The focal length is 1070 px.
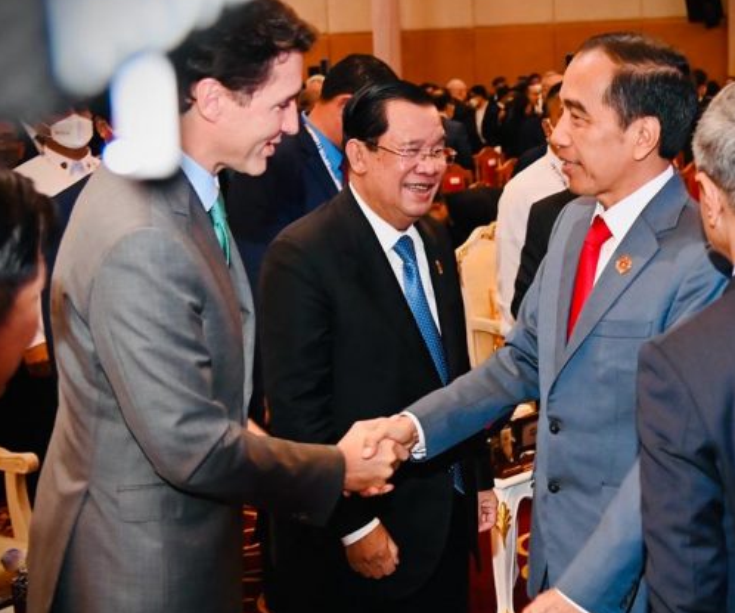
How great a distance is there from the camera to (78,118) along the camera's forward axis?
425cm

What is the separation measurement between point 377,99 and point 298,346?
611 millimetres

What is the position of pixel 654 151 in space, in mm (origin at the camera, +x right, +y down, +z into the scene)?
(560, -302, 2080)

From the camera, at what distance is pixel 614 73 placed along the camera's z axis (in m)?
2.11

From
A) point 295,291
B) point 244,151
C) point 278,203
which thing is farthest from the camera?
point 278,203

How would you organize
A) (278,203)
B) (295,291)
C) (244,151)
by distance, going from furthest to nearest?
(278,203), (295,291), (244,151)

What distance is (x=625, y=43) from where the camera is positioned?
2.14 meters

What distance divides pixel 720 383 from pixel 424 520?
982 mm

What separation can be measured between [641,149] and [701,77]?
8010mm

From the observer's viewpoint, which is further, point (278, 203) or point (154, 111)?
point (278, 203)

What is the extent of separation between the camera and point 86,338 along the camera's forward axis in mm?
1706

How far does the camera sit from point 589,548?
1.89 m

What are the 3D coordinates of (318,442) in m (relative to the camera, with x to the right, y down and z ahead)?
(-0.10, 0.28, 2.25)

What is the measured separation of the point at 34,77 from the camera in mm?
11270

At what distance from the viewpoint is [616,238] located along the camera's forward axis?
2068mm

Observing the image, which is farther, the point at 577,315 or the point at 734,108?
the point at 577,315

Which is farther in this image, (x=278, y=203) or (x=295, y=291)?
(x=278, y=203)

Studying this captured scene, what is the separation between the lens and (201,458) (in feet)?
5.49

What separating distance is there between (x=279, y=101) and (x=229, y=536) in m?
0.77

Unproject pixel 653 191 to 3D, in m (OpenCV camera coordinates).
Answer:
(0.56, -0.22, 2.07)

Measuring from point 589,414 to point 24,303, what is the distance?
3.58 feet

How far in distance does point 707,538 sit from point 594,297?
1.83 ft

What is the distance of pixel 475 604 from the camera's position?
12.5ft
